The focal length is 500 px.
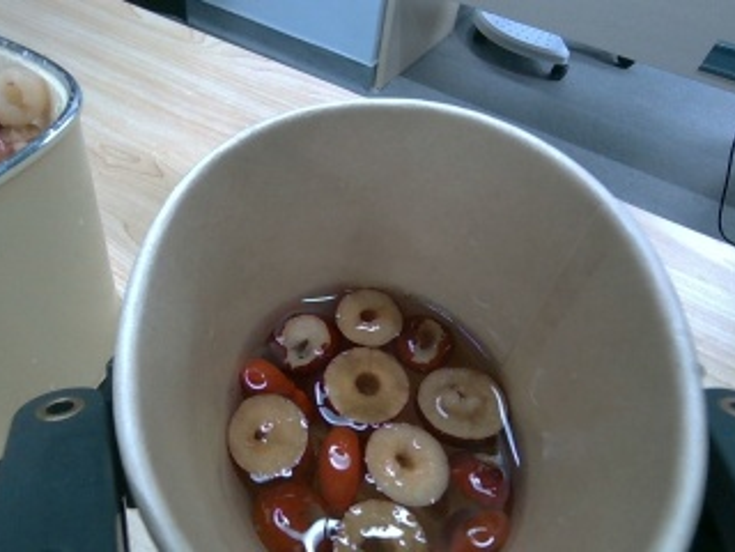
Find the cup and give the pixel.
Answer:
(531, 265)

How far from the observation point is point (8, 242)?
15.1 centimetres

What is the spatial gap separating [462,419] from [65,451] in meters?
0.081

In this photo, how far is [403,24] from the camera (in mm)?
1556

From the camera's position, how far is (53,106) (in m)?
0.178

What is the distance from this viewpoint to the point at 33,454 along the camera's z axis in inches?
2.24

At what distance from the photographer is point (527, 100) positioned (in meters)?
1.719

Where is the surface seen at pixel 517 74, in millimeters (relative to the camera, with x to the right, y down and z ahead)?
(535, -722, 1832)

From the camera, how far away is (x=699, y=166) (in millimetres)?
1592

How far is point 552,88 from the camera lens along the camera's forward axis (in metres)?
1.796

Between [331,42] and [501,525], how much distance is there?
1.710 metres

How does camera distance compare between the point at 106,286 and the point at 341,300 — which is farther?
the point at 106,286

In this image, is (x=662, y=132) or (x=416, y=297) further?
(x=662, y=132)

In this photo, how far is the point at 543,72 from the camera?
1865 millimetres

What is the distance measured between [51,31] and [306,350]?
50.3 centimetres

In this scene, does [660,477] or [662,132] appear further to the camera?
[662,132]

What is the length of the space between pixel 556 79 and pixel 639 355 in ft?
6.627

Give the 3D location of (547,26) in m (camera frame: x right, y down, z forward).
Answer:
(0.448, -0.624, 1.282)
